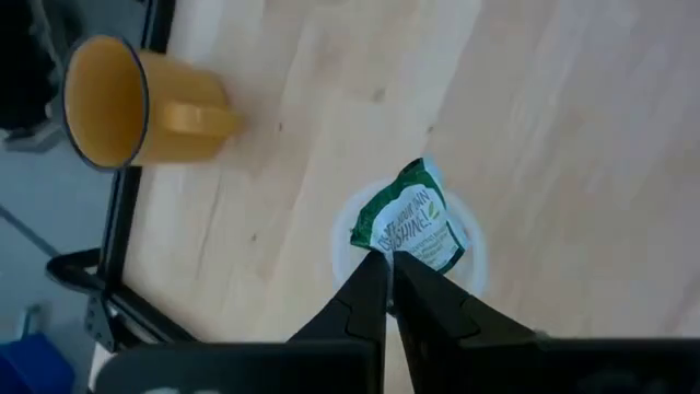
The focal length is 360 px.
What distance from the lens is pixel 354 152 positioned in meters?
0.30

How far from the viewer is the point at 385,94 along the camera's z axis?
0.28 m

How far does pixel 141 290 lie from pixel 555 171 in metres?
0.46

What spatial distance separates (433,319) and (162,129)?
28.1cm

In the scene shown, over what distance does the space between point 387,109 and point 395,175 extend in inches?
2.08

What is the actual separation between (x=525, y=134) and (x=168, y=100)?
0.880 ft

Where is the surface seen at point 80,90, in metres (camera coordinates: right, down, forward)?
(-0.234, -0.095, 0.300)

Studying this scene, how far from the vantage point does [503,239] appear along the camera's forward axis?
258 millimetres

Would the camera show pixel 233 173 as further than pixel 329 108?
Yes

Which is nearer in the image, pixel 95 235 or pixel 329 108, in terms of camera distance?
pixel 329 108

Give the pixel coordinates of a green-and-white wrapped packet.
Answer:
(410, 223)

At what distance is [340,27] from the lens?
0.964 feet

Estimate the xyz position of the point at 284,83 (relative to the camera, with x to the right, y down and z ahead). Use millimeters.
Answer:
(-62, -106, 321)

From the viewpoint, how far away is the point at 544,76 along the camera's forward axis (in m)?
0.24

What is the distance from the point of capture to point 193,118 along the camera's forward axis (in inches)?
10.83

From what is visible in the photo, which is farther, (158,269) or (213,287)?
(158,269)

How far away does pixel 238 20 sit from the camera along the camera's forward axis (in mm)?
335

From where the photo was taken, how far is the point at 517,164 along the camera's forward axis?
0.818 feet

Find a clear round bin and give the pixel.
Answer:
[341,236]
